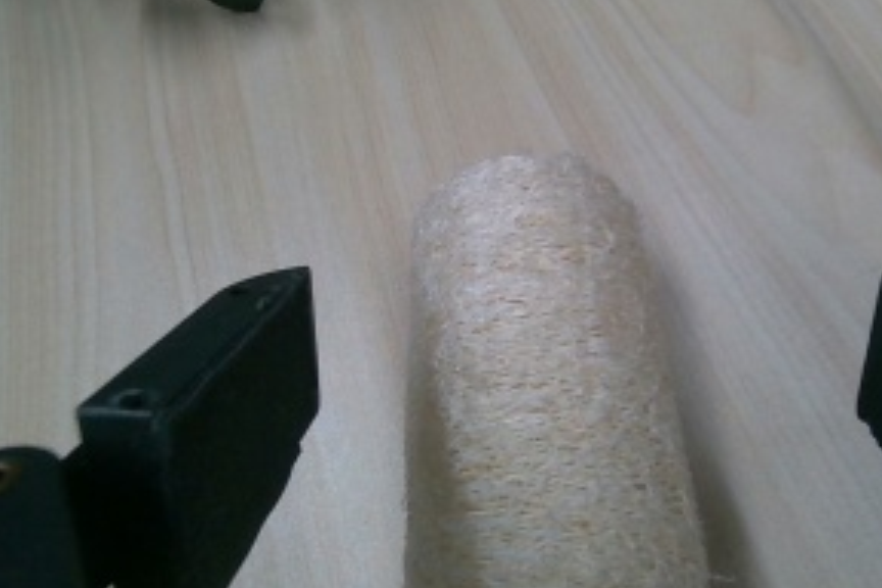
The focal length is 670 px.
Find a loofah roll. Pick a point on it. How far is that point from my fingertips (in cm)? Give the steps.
Where the fingertips would meet: pixel (575, 289), depth ≈ 11.2 cm
Loofah roll: pixel (552, 534), depth ≈ 9.0 cm
Ahead = object depth − fingertip depth = 9.0 − 11.2 = -2.2 cm
Right of the fingertips ≈ -0.5 cm
Down from the fingertips ≈ 3.2 cm
Distance = √(ahead² + right² + down²) = √((-2.2)² + (-0.5)² + 3.2²) = 3.9 cm
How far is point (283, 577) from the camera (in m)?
0.135
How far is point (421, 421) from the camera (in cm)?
10.8
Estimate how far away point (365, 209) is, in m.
0.175
